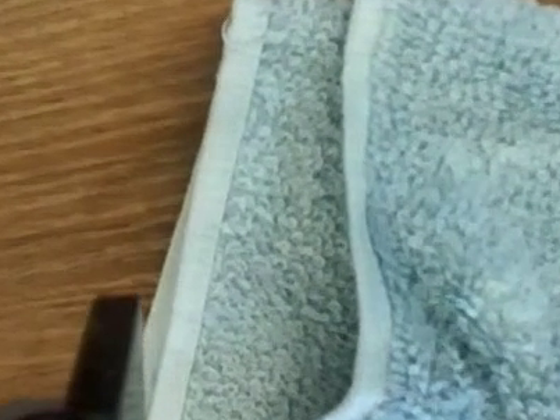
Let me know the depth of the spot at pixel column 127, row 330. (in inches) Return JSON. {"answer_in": 5.4}
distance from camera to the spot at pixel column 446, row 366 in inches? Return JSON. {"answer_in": 8.1}
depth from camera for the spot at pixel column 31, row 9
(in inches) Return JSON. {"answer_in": 8.7}
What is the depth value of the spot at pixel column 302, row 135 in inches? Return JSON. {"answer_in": 8.4}
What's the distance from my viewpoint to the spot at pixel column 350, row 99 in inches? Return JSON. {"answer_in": 8.1}
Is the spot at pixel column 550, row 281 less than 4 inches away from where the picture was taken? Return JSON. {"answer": false}
